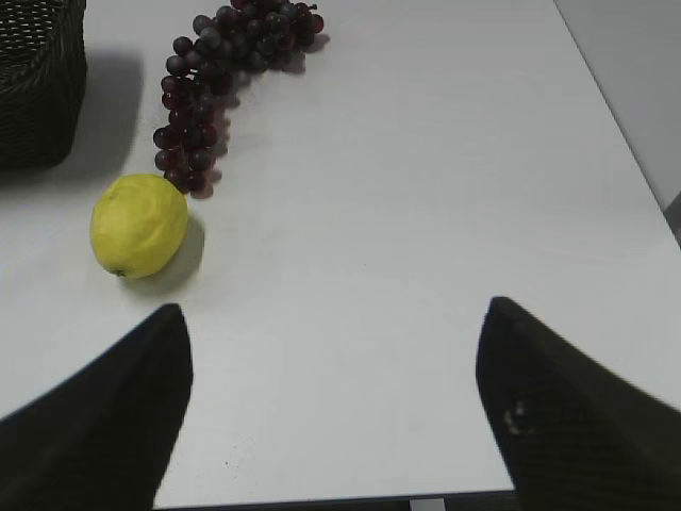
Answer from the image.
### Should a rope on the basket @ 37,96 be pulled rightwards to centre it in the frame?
Yes.

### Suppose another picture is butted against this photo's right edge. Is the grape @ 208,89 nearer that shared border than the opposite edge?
No.

